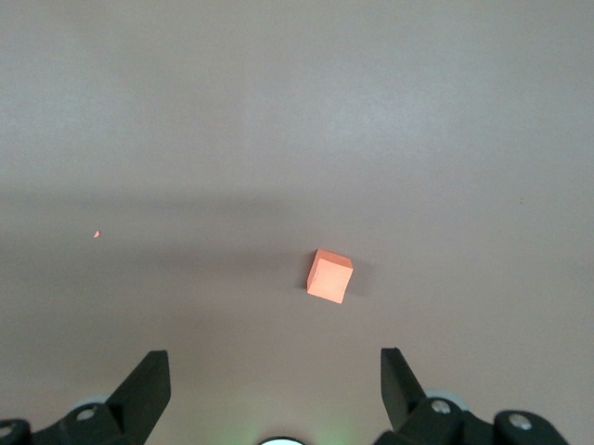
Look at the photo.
depth at pixel <474, 382> ... 671 millimetres.
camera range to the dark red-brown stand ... Not found.
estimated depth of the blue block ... Blue block not found.
dist pixel <304, 424> to the orange block at <329, 276> ... 337 millimetres.
